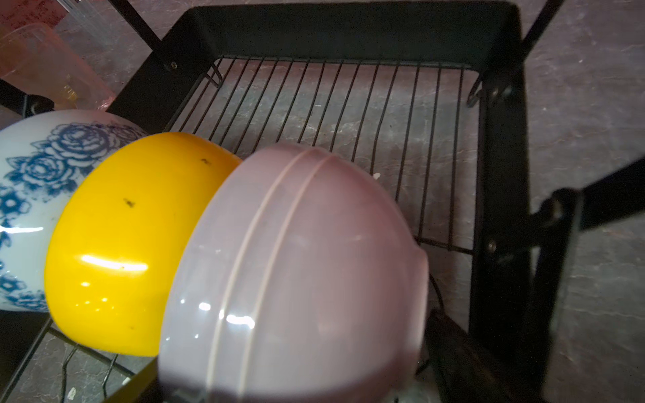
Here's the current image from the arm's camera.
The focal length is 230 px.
Is the Euclidean distance from the gripper fingertips to the yellow bowl at (133, 210) at most 5.1 inches? Answer yes or no.
=> Yes.
Say right or left: where are the gripper jaws relative to the white bowl at (258, 284) in the photo?
=> Right.
which vertical way in the frame should the gripper move to line up with the white bowl at (258, 284)?
=> Up.
